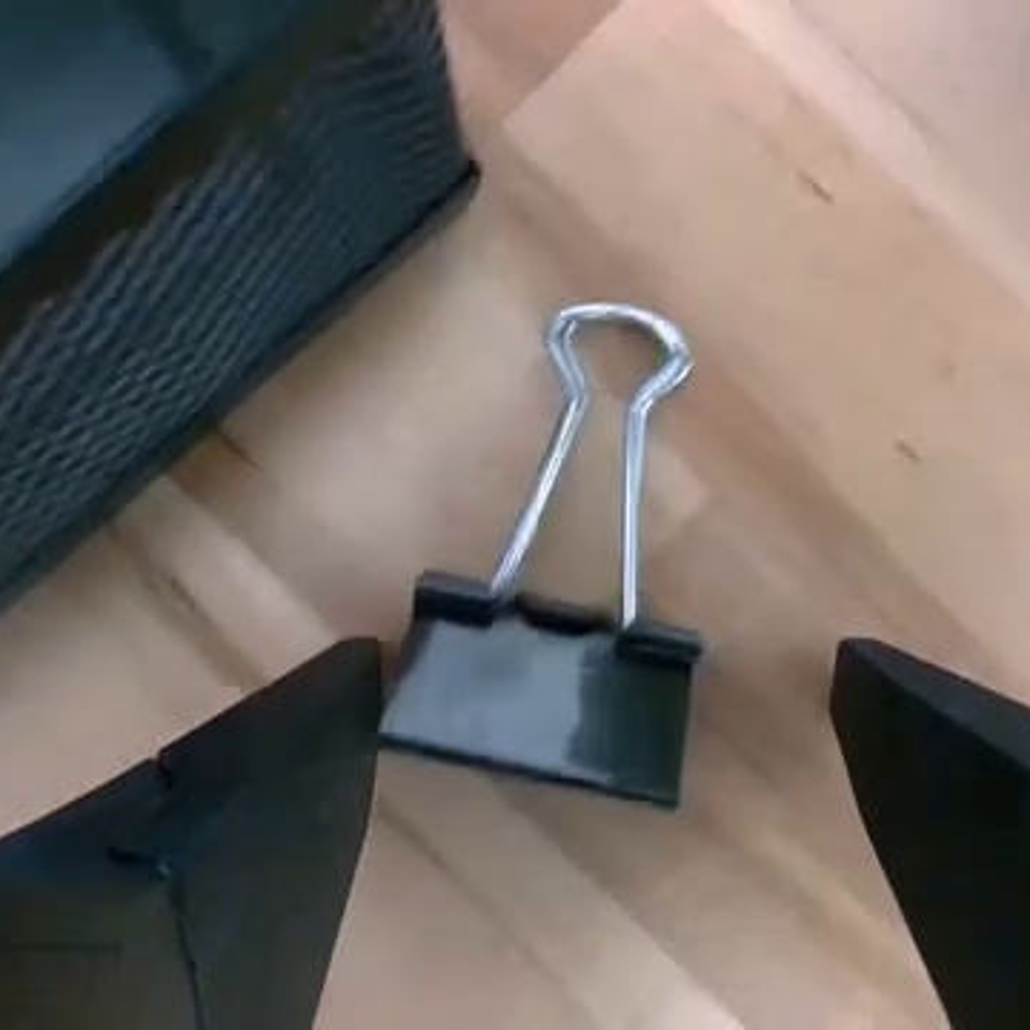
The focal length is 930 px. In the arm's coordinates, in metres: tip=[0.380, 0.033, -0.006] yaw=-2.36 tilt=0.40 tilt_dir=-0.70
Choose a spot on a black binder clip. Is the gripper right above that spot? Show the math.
Black binder clip: pixel (545, 696)
Where the gripper would land: (623, 672)
Offset right in the picture: about -0.009 m
Offset up in the picture: about -0.002 m
Picture right, in the arm's axes = (cos(yaw), sin(yaw)) = (cos(-2.36), sin(-2.36)) = (-0.710, -0.704)
Picture up, in the arm's axes = (-sin(yaw), cos(yaw)) = (0.704, -0.710)
Move = offset right * picture right + offset up * picture up = -0.009 * (-0.710, -0.704) + (-0.002) * (0.704, -0.710) = (0.005, 0.008) m
Target = tip + move = (0.380, 0.033) + (0.005, 0.008) = (0.385, 0.041) m
Length of the move = sqrt(0.005^2 + 0.008^2) = 0.009 m
Lined up (within 0.02 m)? 0.009 < 0.02, so yes
